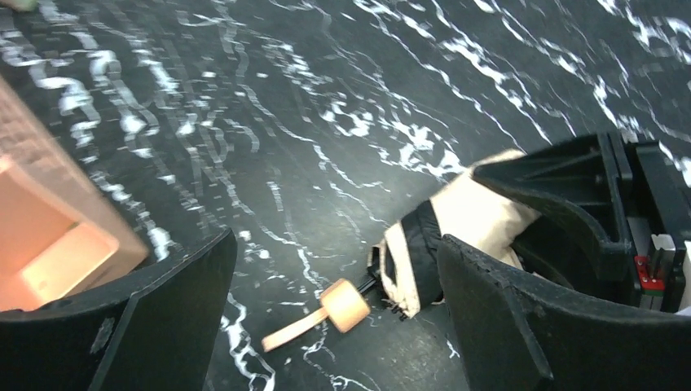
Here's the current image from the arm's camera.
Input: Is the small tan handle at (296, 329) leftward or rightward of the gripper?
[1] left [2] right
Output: 1
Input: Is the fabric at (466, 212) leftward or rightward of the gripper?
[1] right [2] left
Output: 1
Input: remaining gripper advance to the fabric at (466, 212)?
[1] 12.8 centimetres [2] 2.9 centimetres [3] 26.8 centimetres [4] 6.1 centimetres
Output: 4
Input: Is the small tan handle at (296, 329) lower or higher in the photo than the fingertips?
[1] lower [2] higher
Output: 1
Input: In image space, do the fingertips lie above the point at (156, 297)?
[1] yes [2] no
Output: 1
